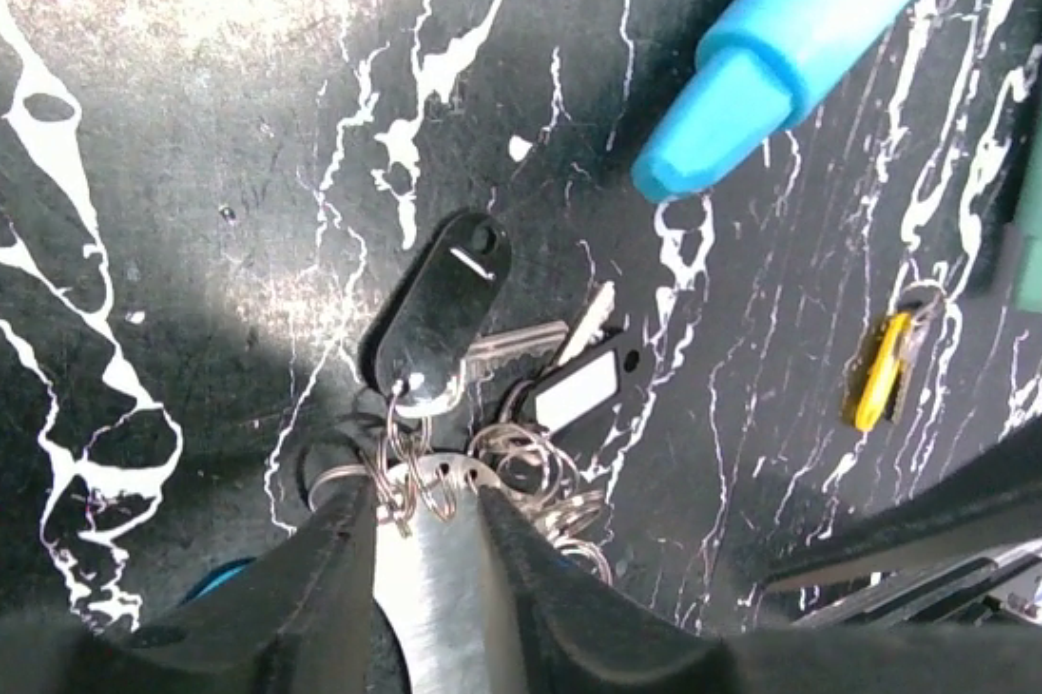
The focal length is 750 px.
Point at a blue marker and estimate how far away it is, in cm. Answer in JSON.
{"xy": [816, 6], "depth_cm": 16.8}
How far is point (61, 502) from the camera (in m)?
0.144
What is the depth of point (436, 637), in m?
0.210
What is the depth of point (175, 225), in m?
0.138
